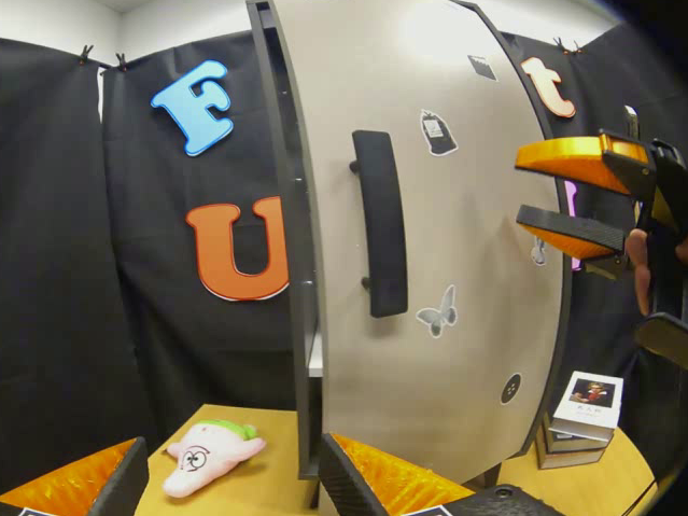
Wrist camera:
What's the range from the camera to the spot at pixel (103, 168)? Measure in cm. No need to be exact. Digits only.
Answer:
82
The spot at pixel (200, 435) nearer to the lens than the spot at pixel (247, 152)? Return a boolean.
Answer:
True
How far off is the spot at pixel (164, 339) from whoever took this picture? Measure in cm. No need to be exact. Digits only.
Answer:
89
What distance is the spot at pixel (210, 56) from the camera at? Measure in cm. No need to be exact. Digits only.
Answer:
88
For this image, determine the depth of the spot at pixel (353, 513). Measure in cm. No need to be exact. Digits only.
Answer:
9
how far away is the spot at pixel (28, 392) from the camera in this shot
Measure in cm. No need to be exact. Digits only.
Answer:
53
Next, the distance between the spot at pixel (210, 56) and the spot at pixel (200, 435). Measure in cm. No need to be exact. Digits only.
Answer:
121
